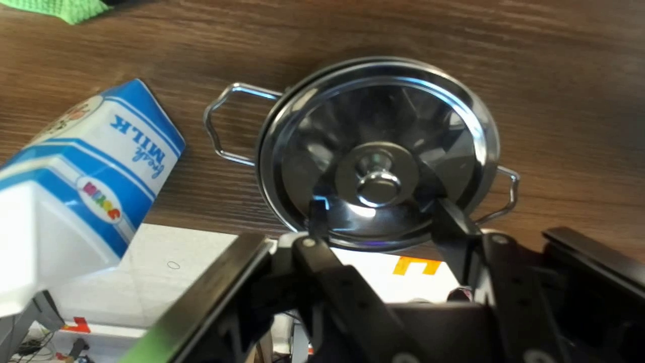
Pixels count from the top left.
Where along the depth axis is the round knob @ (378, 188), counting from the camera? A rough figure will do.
It's roughly 17 centimeters from the lens.
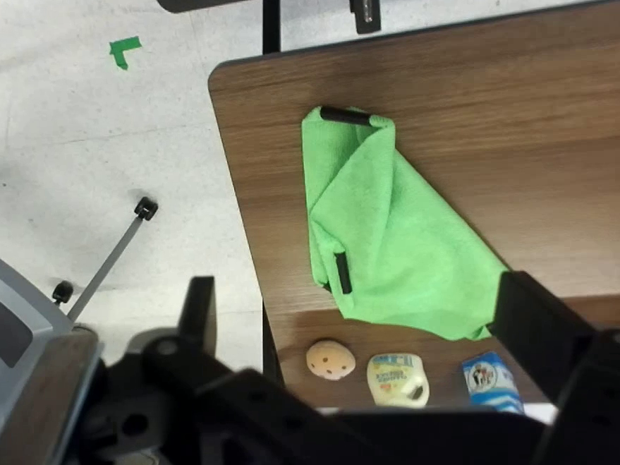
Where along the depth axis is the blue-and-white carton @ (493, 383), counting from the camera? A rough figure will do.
It's roughly 58 centimeters from the lens.
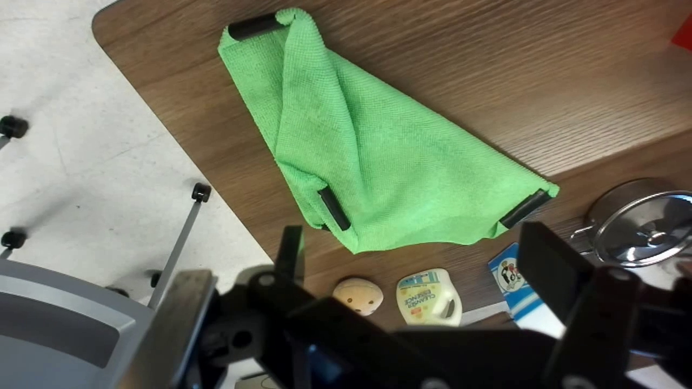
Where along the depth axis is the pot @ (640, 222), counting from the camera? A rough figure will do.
It's roughly 38 centimeters from the lens.
